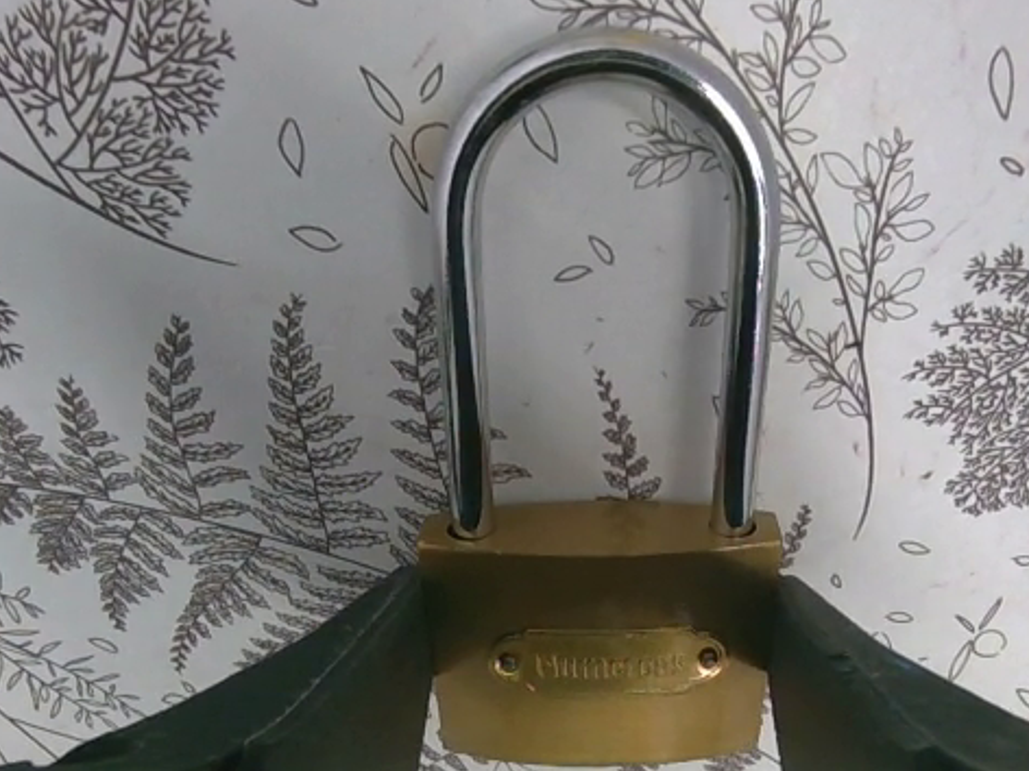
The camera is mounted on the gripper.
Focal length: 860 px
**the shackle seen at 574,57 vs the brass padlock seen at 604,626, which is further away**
brass padlock

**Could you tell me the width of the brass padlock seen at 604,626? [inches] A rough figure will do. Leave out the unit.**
2

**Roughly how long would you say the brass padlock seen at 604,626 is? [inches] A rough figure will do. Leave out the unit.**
4

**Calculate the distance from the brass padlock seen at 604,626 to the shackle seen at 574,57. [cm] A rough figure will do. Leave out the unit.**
8

